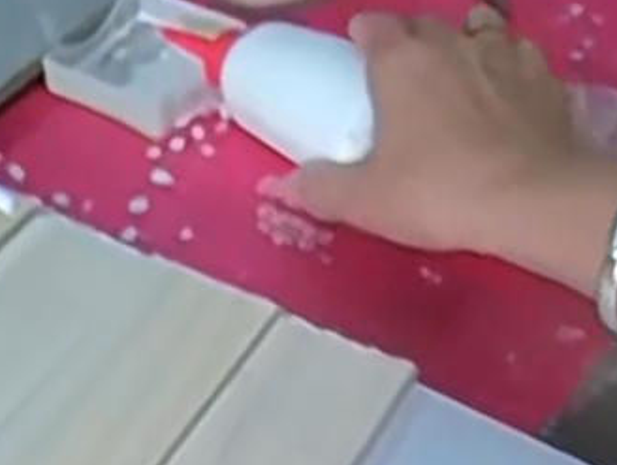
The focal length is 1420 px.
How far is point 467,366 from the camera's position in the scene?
0.557 metres

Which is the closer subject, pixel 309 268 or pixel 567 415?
pixel 567 415

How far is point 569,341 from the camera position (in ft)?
1.827

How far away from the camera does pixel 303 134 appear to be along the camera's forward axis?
2.031 ft

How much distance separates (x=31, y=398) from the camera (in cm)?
51.7

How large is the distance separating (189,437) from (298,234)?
137 millimetres

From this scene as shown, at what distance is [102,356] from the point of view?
20.88 inches

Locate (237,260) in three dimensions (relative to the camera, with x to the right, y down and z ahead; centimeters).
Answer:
(-3.0, 1.2, 60.9)

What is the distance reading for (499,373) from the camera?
55.5 centimetres

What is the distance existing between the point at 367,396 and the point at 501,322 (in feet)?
0.260

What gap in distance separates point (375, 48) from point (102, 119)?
16.8cm

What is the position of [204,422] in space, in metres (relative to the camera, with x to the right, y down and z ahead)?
(-0.036, 0.066, 0.504)

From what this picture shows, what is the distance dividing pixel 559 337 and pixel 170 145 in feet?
0.685

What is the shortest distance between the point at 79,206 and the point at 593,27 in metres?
0.268

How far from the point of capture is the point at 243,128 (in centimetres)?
64.7

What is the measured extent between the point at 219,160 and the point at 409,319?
13.0 cm

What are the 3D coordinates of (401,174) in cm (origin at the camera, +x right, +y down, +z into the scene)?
(3.5, -2.2, 52.9)

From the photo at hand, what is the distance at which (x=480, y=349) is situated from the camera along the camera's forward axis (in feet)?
1.846

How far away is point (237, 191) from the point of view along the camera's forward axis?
0.639 meters
